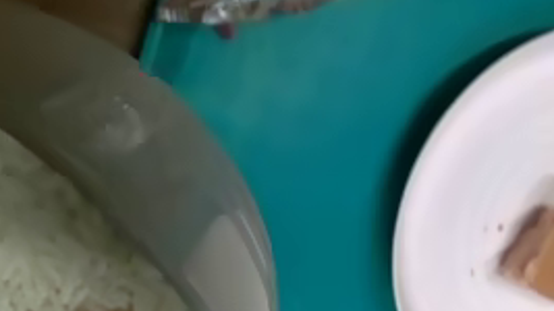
camera depth of the spot at pixel 445,67 = 28 centimeters
the spot at pixel 457,125 camera range = 28 centimeters
the spot at pixel 364,264 depth estimate = 29 centimeters
the spot at pixel 538,30 distance from viewpoint = 29 centimeters
